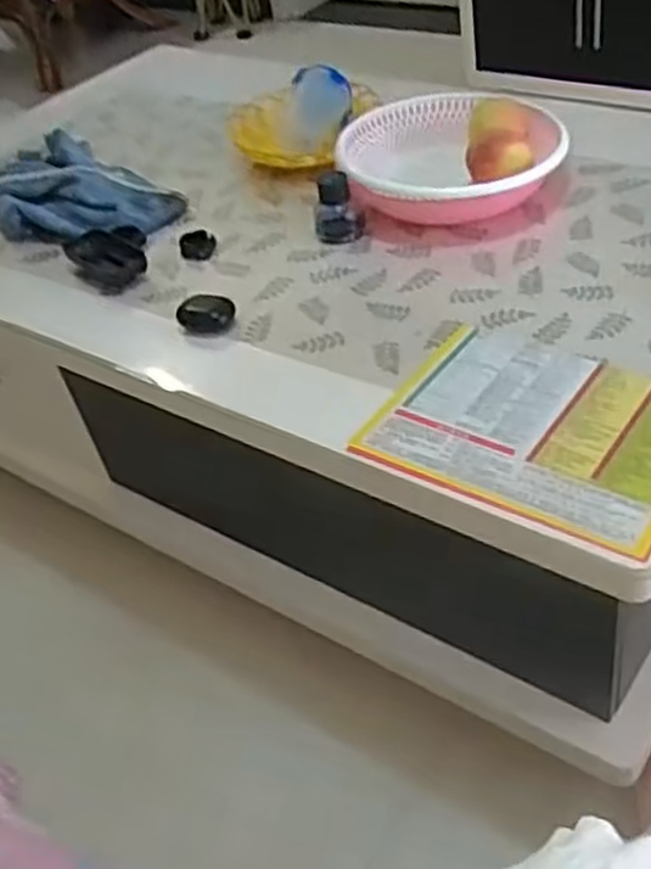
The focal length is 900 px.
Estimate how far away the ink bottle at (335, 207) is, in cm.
102.4
